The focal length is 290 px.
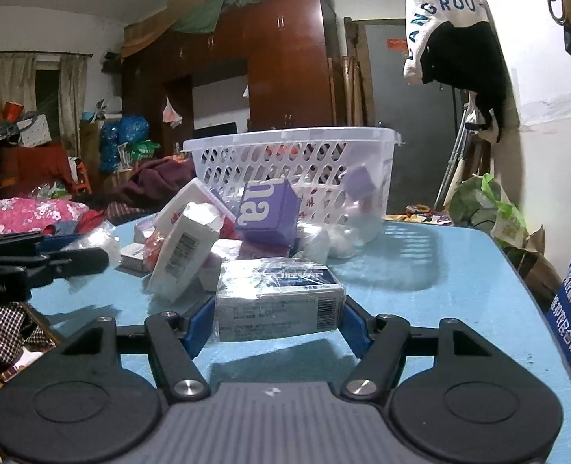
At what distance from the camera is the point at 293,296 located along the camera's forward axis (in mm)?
118

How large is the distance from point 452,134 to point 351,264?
262.7 cm

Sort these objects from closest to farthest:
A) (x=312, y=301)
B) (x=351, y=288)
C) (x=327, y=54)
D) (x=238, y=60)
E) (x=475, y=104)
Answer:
(x=312, y=301) < (x=351, y=288) < (x=475, y=104) < (x=327, y=54) < (x=238, y=60)

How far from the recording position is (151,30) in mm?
2704

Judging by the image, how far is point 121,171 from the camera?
9.437 feet

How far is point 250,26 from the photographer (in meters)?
2.281

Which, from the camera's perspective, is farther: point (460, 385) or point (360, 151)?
point (360, 151)

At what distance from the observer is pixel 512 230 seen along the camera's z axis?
69.2 centimetres

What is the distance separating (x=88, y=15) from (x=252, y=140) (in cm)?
461.5

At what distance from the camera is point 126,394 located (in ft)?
0.156

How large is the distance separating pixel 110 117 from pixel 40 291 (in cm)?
375.2

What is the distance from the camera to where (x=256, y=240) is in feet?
0.743

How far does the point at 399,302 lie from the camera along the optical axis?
20.6 centimetres

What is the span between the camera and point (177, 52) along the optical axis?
2.656 meters

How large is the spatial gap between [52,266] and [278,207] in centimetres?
16.8

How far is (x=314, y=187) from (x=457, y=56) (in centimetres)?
113.7

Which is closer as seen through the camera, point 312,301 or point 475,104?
point 312,301

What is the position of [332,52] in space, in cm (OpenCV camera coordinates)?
(42.9, -161.3, 226.5)

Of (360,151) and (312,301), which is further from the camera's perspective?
(360,151)

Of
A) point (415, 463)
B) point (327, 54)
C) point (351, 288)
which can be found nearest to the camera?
point (415, 463)

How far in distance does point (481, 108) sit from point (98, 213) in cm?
176.4

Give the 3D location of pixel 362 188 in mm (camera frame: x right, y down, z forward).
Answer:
(81, -46, 300)

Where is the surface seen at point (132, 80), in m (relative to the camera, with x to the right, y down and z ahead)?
(-1.939, -1.933, 3.008)
